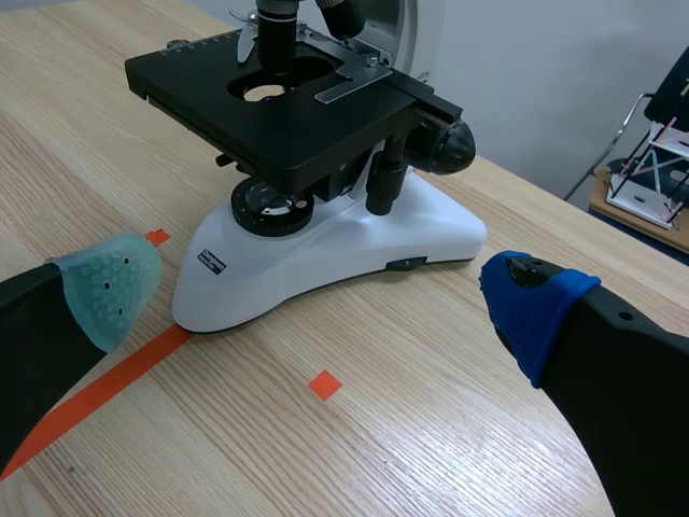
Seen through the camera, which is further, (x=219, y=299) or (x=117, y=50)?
(x=117, y=50)

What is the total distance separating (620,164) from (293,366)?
1227mm

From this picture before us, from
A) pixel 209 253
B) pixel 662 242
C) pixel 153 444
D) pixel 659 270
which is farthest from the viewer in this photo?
pixel 662 242

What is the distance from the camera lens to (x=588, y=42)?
3.755 ft

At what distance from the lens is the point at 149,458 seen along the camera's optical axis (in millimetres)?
276

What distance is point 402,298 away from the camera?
397mm

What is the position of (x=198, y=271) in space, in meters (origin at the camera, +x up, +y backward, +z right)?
(-0.012, -0.317, -0.115)

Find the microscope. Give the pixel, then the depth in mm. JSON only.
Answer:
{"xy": [335, 242], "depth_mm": 351}

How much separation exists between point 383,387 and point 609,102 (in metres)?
1.267

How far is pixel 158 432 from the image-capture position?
288 millimetres

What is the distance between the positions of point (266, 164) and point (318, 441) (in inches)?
7.94

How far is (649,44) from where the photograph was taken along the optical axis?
1.091 m

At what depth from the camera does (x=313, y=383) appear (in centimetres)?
32.8

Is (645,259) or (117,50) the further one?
(117,50)

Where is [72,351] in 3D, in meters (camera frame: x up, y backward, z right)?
(-0.020, -0.089, -0.059)

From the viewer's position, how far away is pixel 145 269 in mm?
107

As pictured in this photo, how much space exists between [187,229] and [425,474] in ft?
0.992

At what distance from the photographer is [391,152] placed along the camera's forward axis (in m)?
0.295
